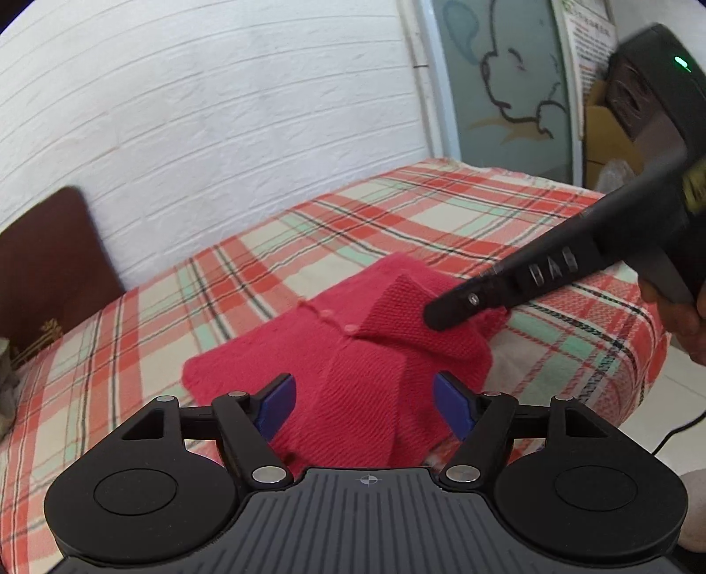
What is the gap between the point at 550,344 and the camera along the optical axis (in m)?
0.204

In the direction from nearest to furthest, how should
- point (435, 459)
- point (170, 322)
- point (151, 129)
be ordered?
point (435, 459), point (170, 322), point (151, 129)

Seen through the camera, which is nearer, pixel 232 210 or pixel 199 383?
pixel 199 383

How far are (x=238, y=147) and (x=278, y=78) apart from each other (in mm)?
167

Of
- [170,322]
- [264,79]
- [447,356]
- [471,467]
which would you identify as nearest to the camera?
[471,467]

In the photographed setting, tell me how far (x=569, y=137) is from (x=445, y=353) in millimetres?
1534

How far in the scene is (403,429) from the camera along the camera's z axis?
171mm

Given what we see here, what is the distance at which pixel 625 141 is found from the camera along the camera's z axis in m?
1.036

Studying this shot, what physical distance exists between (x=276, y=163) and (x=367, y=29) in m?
0.402

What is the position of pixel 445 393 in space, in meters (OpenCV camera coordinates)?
(0.031, 0.036, 0.122)

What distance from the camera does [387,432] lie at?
16.7 centimetres

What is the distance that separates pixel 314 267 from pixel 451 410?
0.309 m

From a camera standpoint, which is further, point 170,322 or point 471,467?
point 170,322

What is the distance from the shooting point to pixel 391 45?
62.8 centimetres

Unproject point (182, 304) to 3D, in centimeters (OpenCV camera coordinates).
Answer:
(-25.0, 0.8, 40.0)

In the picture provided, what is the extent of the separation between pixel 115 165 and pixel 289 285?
0.426 m

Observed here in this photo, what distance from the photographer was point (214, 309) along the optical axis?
1.224ft

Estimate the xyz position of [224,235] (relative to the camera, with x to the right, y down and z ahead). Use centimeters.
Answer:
(-28.0, -12.6, 60.4)

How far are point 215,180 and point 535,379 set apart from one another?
0.607 m

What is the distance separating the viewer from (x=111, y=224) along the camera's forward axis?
0.461m

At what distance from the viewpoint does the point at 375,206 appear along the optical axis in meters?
0.519

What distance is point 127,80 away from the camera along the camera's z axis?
0.372 m

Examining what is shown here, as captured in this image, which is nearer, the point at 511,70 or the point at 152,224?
the point at 152,224
